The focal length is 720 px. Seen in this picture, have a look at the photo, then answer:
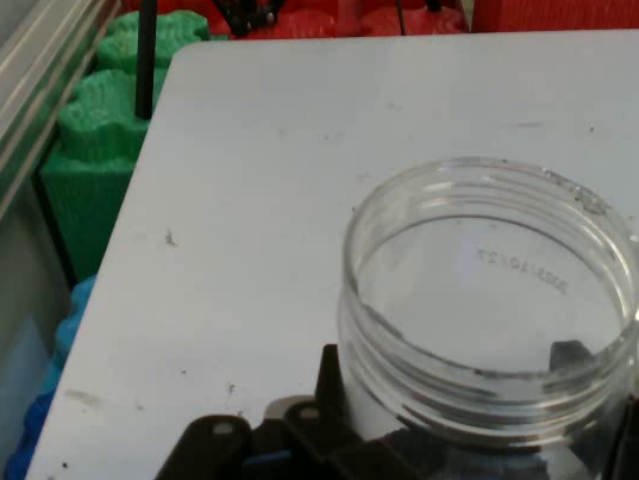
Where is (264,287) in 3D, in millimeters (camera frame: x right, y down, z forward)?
(-33, 29, 431)

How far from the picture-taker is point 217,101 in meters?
0.610

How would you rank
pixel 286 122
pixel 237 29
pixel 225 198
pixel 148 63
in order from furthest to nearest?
pixel 237 29 → pixel 148 63 → pixel 286 122 → pixel 225 198

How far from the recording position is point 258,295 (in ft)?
1.394

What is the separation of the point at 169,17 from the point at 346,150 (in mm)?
430

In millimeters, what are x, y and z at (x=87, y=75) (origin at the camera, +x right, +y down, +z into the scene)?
(-261, -185, 820)

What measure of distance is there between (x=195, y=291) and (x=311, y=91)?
256 mm

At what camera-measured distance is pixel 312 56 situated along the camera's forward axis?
0.669 m

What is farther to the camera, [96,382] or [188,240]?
[188,240]

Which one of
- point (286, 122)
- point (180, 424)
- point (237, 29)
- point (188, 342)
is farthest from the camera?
point (237, 29)

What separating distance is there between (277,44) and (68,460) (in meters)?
0.461

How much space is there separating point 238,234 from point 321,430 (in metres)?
0.348

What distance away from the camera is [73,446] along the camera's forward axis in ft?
1.144

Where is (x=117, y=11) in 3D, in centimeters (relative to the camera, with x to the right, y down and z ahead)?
(-25.6, -28.9, 92.4)

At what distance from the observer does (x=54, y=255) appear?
0.916 meters

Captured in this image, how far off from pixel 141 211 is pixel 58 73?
31.7 cm

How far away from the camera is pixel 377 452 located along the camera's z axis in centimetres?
11.4

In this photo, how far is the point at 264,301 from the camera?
0.421 meters

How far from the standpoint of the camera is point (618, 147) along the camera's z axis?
0.536 metres

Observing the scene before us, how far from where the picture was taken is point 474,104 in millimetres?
592

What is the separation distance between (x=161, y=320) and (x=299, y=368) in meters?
0.088

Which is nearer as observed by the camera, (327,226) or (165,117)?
(327,226)

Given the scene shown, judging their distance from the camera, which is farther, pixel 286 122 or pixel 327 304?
pixel 286 122
